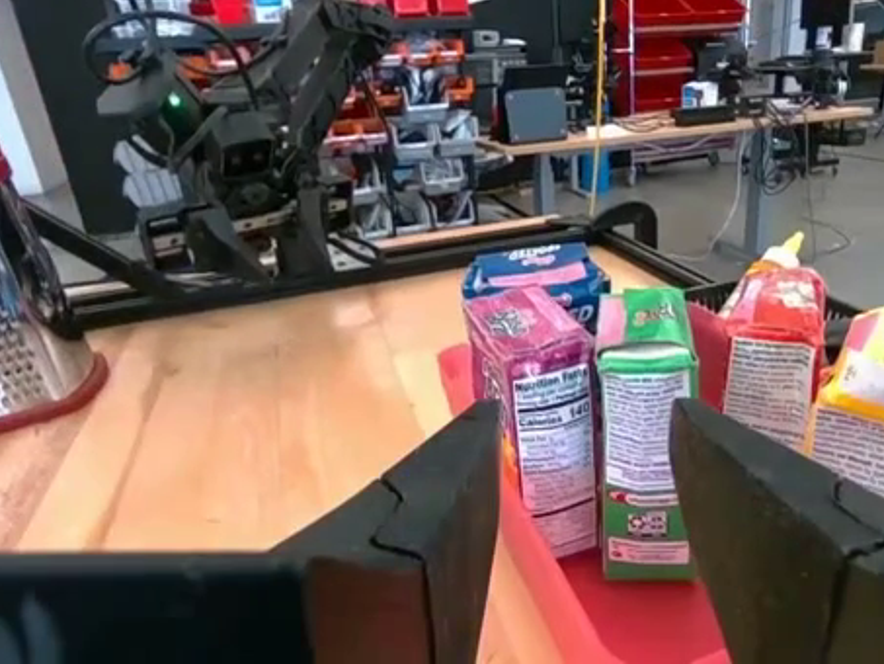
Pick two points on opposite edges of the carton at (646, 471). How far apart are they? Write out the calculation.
Physical span ≈ 12.8 cm
Endpoints: (646, 290), (646, 579)
Span in the image = 579 - 290 = 289 px
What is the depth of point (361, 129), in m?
2.100
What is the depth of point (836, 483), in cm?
7.3
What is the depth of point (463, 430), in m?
0.091
